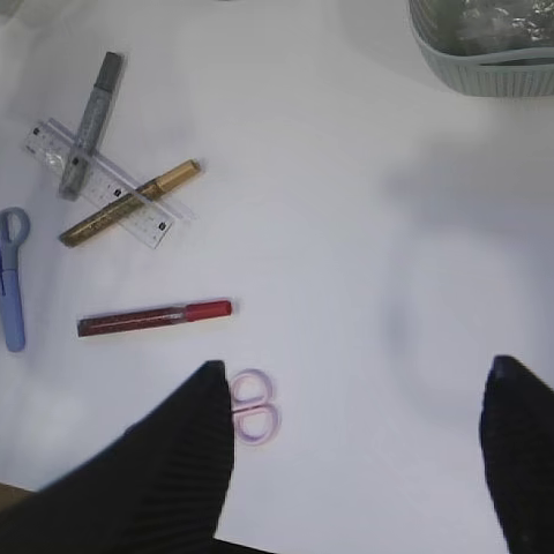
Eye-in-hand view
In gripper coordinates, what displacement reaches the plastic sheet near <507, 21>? right by 114 mm, up by 57 mm, forward by 328 mm
